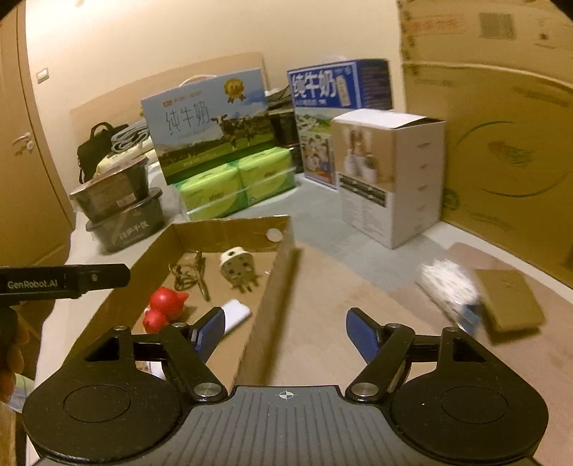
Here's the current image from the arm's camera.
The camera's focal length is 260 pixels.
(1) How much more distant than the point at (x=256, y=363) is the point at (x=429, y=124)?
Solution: 73 millimetres
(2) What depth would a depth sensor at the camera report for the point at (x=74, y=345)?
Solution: 223 millimetres
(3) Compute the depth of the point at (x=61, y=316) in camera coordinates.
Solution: 375 millimetres
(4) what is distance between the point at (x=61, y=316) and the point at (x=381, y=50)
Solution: 1401 millimetres
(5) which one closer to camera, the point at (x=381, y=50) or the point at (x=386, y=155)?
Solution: the point at (x=386, y=155)
